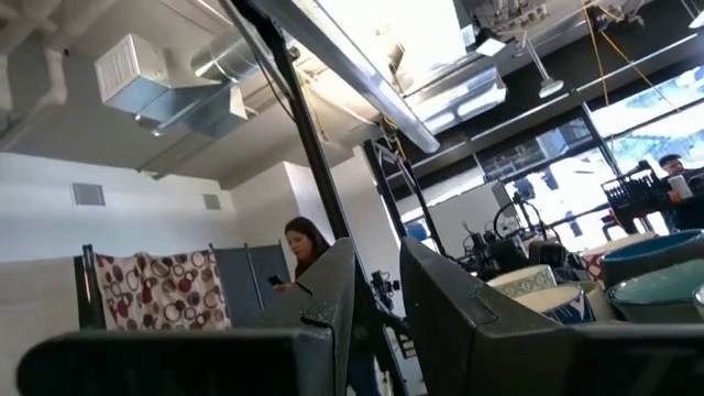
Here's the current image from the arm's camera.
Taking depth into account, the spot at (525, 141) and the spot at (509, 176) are 39 cm apart.
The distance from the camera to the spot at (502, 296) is 7 cm.
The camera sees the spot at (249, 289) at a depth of 246 cm.
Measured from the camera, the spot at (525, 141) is 362 cm away.
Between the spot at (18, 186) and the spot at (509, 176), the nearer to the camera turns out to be the spot at (18, 186).
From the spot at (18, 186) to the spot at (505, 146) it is 402 cm.
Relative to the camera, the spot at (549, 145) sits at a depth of 354 cm.
